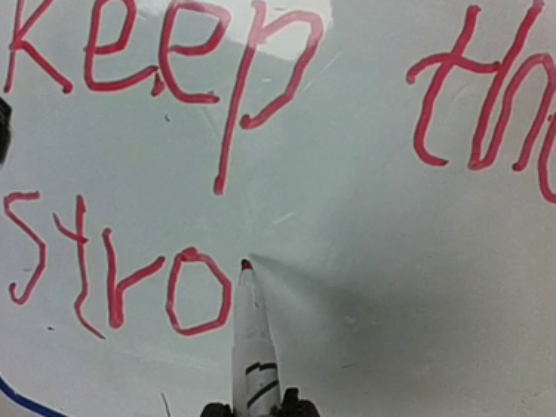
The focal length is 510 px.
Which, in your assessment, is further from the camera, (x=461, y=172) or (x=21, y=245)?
(x=21, y=245)

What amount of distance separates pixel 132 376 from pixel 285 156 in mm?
102

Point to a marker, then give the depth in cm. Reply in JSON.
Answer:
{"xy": [254, 367], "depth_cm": 10.6}

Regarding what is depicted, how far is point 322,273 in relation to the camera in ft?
0.477

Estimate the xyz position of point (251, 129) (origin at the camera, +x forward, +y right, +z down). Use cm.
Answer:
(13.3, -0.7, -2.1)

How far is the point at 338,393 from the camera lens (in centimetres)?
16.2

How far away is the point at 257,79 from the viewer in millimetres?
127

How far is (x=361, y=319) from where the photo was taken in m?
0.149

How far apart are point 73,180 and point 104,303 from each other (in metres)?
0.044

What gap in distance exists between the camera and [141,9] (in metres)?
0.125

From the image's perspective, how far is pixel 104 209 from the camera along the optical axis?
0.494ft

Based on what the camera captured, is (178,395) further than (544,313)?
Yes

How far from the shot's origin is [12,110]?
14.3 cm

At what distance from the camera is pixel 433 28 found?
11.5 cm

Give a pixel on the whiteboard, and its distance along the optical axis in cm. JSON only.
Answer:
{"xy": [430, 301], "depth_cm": 14.3}

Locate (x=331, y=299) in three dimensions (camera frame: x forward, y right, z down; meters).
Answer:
(0.148, 0.016, 0.027)

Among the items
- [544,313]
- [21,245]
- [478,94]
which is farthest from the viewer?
[21,245]

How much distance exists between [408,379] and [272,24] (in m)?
0.115

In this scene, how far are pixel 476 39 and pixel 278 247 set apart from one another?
0.077 metres
